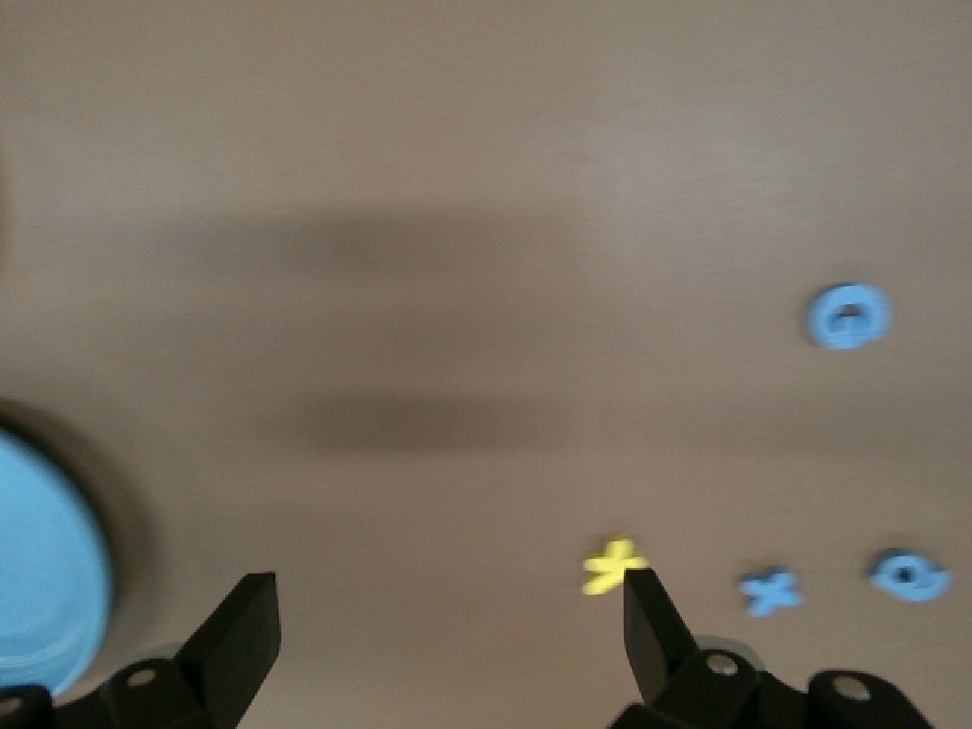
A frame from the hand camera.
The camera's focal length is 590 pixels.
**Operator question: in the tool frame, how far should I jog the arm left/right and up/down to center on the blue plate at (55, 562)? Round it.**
Move the gripper 24 centimeters left and 8 centimeters down.

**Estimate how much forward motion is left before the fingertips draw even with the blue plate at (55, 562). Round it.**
About 17 centimeters.

